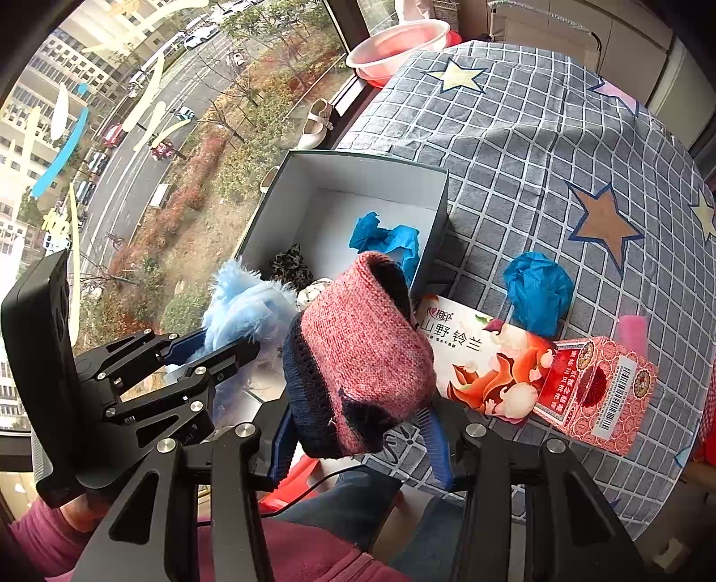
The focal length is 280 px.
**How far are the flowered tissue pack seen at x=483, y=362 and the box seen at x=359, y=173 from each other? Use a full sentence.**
The straight-line distance between the flowered tissue pack seen at x=483, y=362 and the box seen at x=359, y=173 is 26.0cm.

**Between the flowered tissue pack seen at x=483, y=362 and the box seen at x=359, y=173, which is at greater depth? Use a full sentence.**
Of the pair the flowered tissue pack seen at x=483, y=362 and the box seen at x=359, y=173, the one farther out is the box.

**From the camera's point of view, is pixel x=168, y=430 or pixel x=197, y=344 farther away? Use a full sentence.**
Of pixel x=197, y=344 and pixel x=168, y=430, the more distant from the viewpoint is pixel x=197, y=344.

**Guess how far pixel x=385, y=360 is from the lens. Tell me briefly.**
Along the camera's viewing axis, pixel x=385, y=360 is 8.0cm out.

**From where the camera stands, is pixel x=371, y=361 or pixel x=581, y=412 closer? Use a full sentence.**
Between pixel x=581, y=412 and pixel x=371, y=361, the nearer to the camera turns out to be pixel x=371, y=361.

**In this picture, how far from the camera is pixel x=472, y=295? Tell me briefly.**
The distance between the lens and pixel x=472, y=295 is 31.5cm.

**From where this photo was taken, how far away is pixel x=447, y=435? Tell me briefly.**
Pixel x=447, y=435 sits 7.6cm from the camera.

